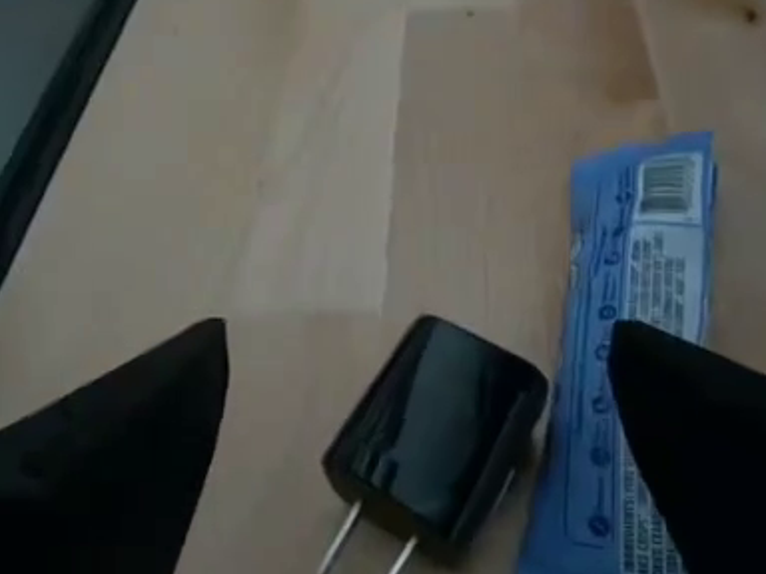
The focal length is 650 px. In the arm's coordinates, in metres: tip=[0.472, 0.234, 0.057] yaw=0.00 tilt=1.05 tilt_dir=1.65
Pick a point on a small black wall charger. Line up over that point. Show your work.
Small black wall charger: at (437, 435)
Where the gripper would land: (421, 408)
Error right in the image ≈ 0.003 m
Error up in the image ≈ -0.005 m
Image right, in the arm's axes = (cos(yaw), sin(yaw)) = (cos(0.00), sin(0.00)) = (1.000, 0.000)
Image up, in the arm's axes = (-sin(yaw), cos(yaw)) = (0.000, 1.000)
Move = error right * image right + error up * image up = 0.003 * (1.000, 0.000) + (-0.005) * (0.000, 1.000) = (0.003, -0.005) m
Goal = tip + move = (0.472, 0.234) + (0.003, -0.005) = (0.475, 0.229) m
Length of the move = sqrt(0.003^2 + (-0.005)^2) = 0.006 m
Lined up already (within 0.02 m)? 0.006 < 0.02, so yes
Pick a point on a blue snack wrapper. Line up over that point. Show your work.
Blue snack wrapper: at (601, 286)
Where the gripper would land: (421, 408)
Error right in the image ≈ 0.045 m
Error up in the image ≈ 0.035 m
Image right, in the arm's axes = (cos(yaw), sin(yaw)) = (cos(0.00), sin(0.00)) = (1.000, 0.000)
Image up, in the arm's axes = (-sin(yaw), cos(yaw)) = (0.000, 1.000)
Move = error right * image right + error up * image up = 0.045 * (1.000, 0.000) + 0.035 * (0.000, 1.000) = (0.045, 0.035) m
Goal = tip + move = (0.472, 0.234) + (0.045, 0.035) = (0.517, 0.269) m
Length of the move = sqrt(0.045^2 + 0.035^2) = 0.057 m
Lined up already (within 0.02 m)? 0.057 >= 0.02, so no
